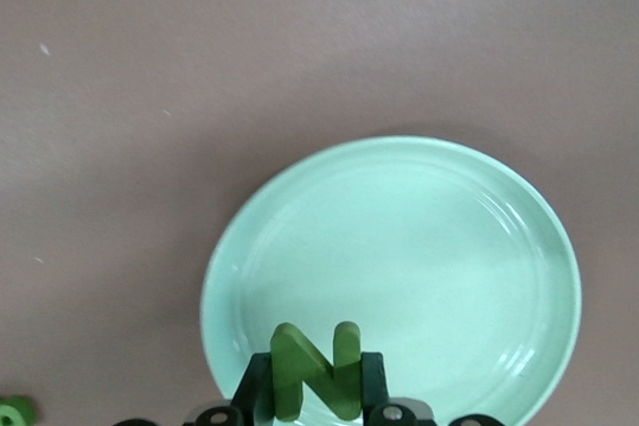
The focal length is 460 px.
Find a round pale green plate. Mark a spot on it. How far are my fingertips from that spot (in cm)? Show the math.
Where the fingertips would meet: pixel (316, 376), depth ≈ 16.4 cm
Round pale green plate: pixel (413, 237), depth ≈ 24.9 cm
Forward = object depth - fingertip depth = 24.9 - 16.4 = 8.5 cm
Right of the fingertips ≈ 4.7 cm
Down from the fingertips ≈ -4.4 cm
Straight-line distance = √(forward² + right² + down²) = √(8.5² + 4.7² + (-4.4)²) = 10.7 cm
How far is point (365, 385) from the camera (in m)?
0.135
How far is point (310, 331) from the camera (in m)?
0.261
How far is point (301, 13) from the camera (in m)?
0.221
